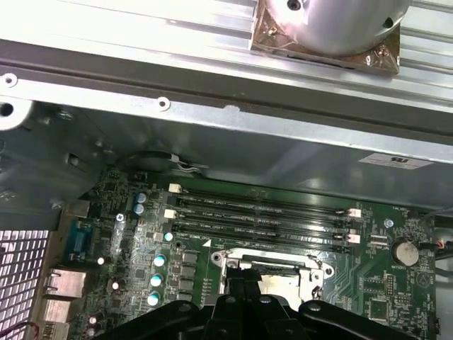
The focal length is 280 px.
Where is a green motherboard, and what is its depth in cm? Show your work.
Location: (164, 234)
Edge pixels: (64, 254), (433, 253)
Span in the image = √((433 - 64)² + (254 - 253)²) = 369 px
Real span ≈ 30.8 cm
Depth = focal length · real span / span in the image = 280 · 30.8 / 369 = 23.4 cm
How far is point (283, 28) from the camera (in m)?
0.289
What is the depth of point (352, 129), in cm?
9.7
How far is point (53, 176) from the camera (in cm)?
14.0
